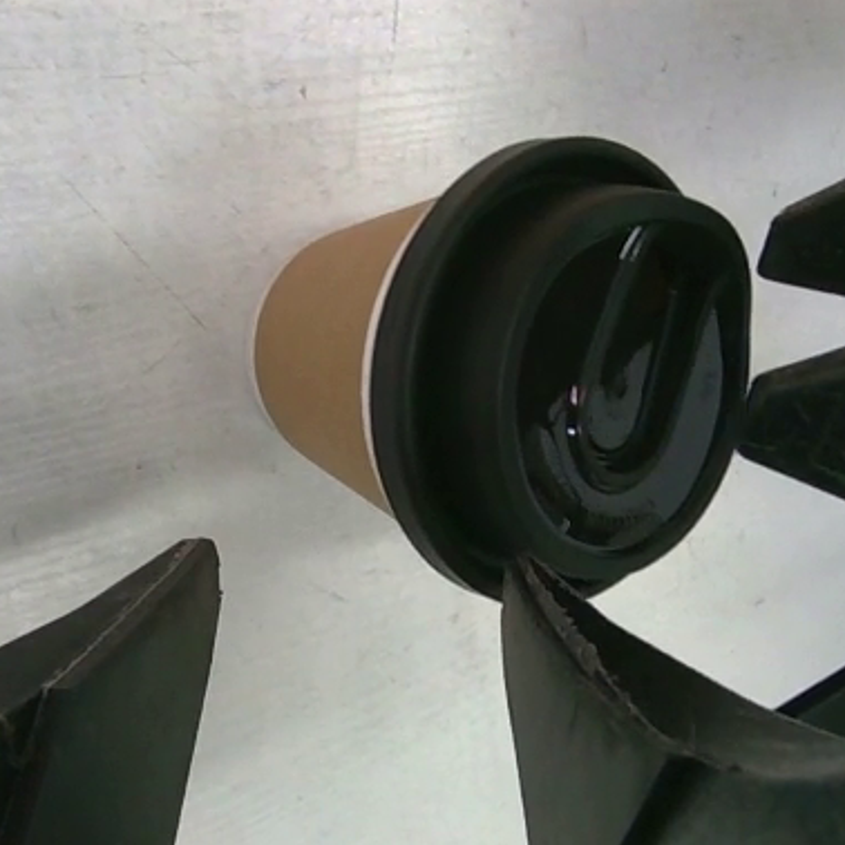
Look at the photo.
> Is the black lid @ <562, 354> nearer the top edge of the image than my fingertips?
Yes.
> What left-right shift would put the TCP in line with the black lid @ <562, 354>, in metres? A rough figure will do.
Right 0.03m.
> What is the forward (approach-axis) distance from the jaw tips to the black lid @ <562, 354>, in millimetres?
Approximately 27mm.
